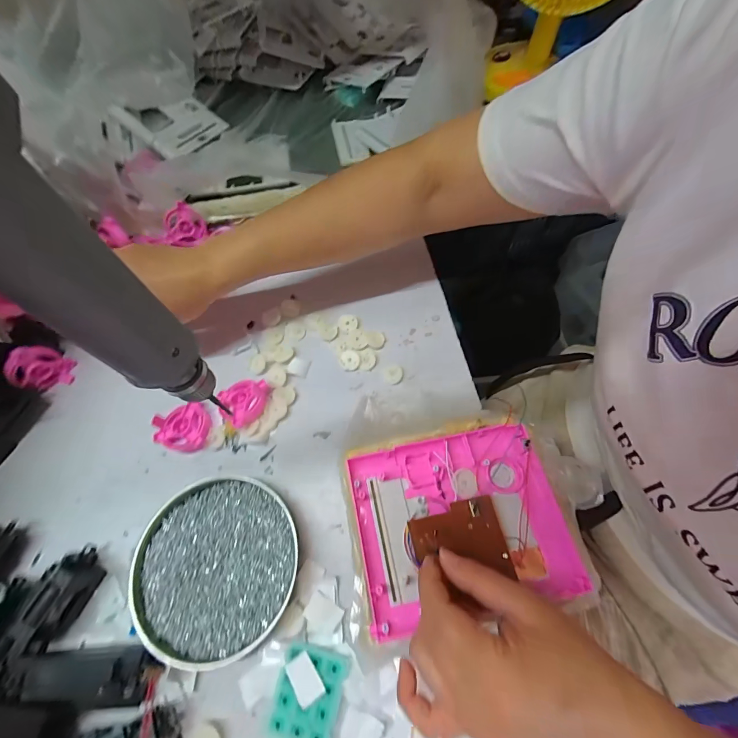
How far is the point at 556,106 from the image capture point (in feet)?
0.728

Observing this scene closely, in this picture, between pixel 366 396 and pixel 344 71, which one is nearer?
pixel 366 396

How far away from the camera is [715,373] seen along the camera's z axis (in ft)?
0.649

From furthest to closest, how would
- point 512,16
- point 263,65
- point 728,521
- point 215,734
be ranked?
point 512,16
point 263,65
point 215,734
point 728,521

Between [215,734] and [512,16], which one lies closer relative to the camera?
[215,734]

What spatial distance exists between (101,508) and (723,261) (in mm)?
501

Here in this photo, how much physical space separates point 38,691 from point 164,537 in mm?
116

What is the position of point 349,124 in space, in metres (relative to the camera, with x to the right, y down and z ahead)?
(-0.032, -0.408, 0.577)

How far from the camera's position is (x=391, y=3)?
2.021 ft

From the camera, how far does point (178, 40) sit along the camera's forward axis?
0.419 m

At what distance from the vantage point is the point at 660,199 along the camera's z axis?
0.651 feet

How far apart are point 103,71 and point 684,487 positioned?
0.692 meters

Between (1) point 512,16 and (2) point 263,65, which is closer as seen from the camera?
(2) point 263,65

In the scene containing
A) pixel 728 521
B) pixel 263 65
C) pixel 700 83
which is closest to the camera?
pixel 700 83

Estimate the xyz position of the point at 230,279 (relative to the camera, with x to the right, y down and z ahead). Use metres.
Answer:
(-0.130, -0.084, 0.320)

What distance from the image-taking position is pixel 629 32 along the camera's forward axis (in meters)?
0.190

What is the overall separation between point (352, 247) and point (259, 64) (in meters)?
0.535

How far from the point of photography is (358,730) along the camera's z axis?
252 mm

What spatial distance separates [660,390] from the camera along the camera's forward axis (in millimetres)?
218

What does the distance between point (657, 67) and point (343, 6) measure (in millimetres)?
762

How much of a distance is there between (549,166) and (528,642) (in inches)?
11.61

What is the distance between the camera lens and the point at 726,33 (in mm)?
157

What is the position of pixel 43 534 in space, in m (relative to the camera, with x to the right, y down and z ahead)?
(-0.304, 0.155, 0.315)
